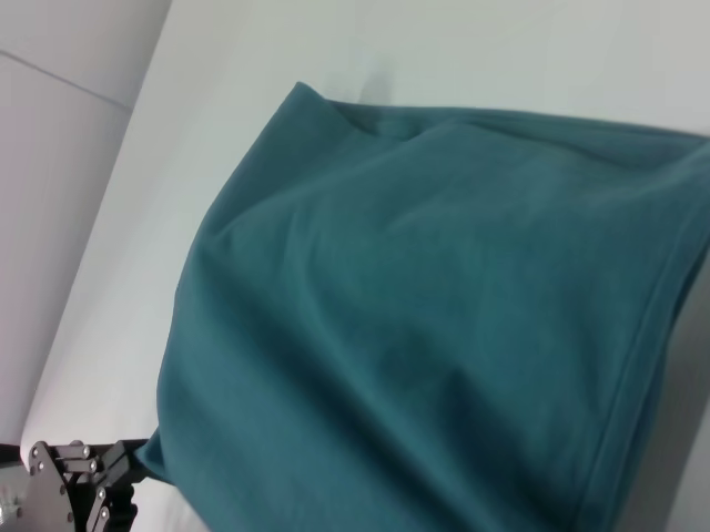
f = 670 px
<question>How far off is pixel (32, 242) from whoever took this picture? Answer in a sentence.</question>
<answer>In camera coordinates, pixel (32, 242) has a depth of 0.749 meters.</answer>
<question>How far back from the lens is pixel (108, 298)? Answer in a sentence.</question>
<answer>In this image, the depth of pixel (108, 298) is roughly 0.644 meters.</answer>
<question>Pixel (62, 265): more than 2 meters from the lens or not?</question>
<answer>no</answer>
